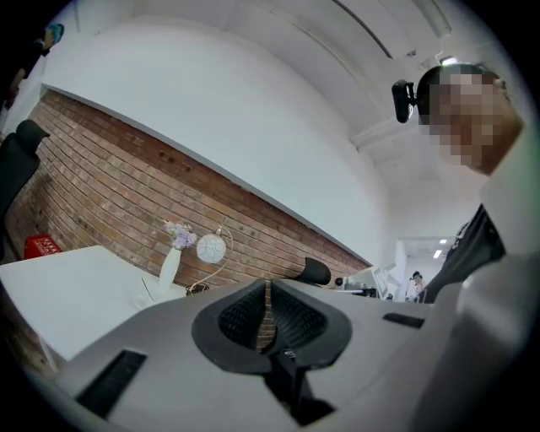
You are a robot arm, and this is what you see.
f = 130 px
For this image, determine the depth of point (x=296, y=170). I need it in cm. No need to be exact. 87 cm
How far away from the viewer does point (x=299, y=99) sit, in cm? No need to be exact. 98 cm
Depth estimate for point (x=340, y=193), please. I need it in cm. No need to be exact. 113 cm
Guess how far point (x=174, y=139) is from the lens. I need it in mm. 496 mm
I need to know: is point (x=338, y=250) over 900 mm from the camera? Yes
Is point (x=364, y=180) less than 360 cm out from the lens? Yes
